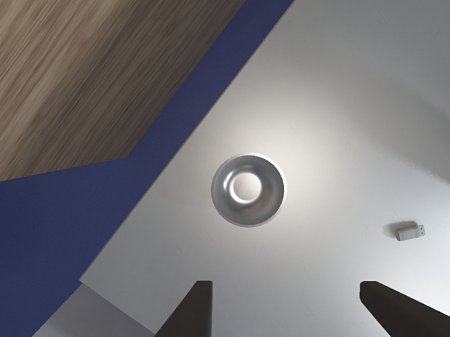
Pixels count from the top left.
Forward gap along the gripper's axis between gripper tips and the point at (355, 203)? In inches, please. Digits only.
10.3

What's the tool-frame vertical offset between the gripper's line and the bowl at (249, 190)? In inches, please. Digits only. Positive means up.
+0.4

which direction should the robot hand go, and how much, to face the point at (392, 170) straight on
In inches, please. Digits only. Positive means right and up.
[+7.9, +1.3]

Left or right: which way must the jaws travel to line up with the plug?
right

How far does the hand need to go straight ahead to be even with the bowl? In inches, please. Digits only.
10.1

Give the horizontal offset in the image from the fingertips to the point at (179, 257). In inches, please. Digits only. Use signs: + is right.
-3.1

